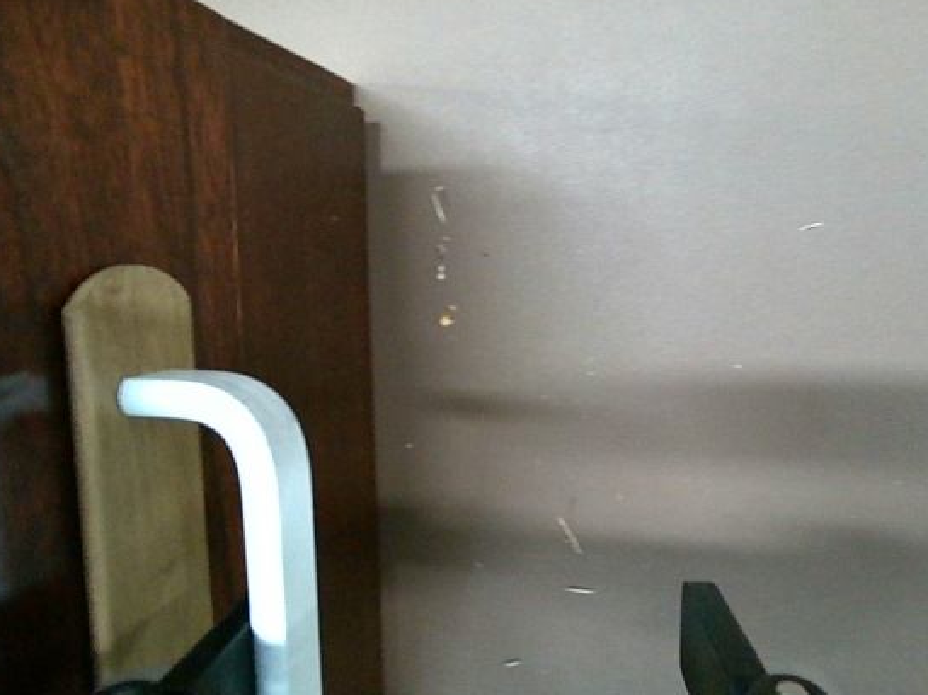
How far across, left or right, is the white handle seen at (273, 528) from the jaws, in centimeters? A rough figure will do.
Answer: 4 left
